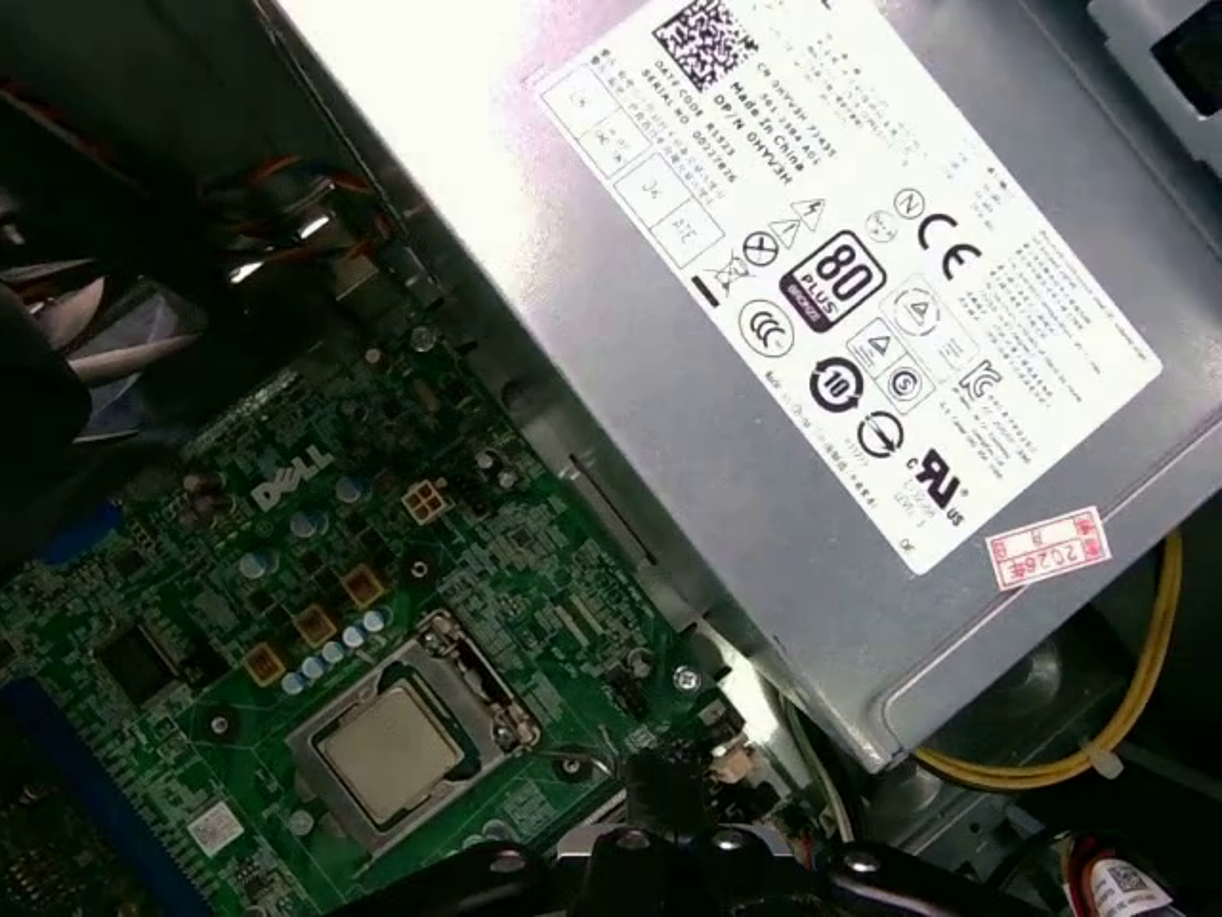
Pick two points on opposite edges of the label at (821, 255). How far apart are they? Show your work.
True size ≈ 4.3 cm
Endpoints: (724, 334), (975, 132)
Size in the image = √((975 - 724)² + (334 - 132)²) = 322 px
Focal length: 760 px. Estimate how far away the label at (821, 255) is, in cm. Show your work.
Depth = focal length · true size / size in the image = 760 · 4.3 / 322 = 10.1 cm
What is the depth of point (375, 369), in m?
0.23
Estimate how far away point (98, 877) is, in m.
0.20
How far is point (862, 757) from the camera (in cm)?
9.3
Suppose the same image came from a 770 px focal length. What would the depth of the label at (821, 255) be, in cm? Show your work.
Depth = focal length · true size / size in the image = 770 · 4.3 / 322 = 10.3 cm
